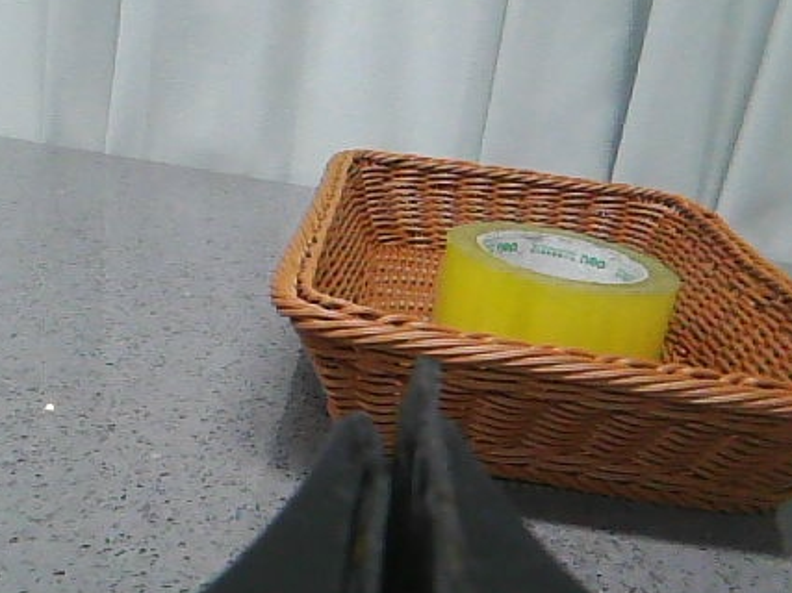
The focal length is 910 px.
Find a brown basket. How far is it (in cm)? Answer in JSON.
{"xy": [770, 391], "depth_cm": 29.6}
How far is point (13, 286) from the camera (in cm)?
45.8
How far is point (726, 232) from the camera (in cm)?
52.9
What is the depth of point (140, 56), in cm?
74.9
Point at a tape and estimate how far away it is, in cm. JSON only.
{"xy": [533, 284], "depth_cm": 38.3}
